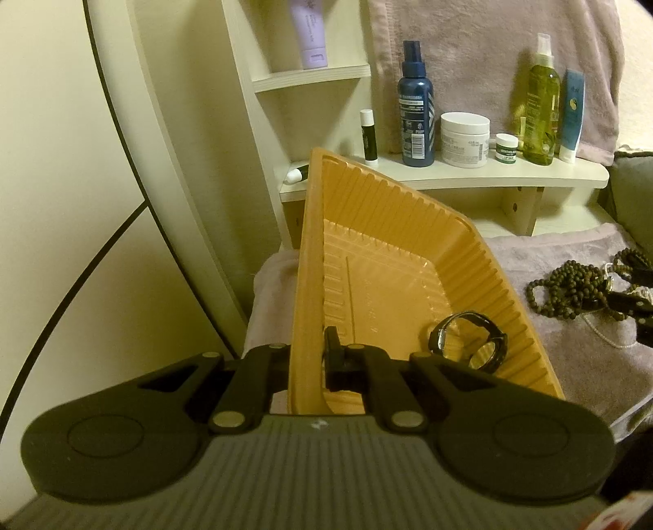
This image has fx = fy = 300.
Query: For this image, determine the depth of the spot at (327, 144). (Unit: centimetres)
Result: 38.6
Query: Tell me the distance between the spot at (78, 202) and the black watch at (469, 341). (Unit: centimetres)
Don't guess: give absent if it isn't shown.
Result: 43.6
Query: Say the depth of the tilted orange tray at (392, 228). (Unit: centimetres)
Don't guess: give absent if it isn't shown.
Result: 32.0
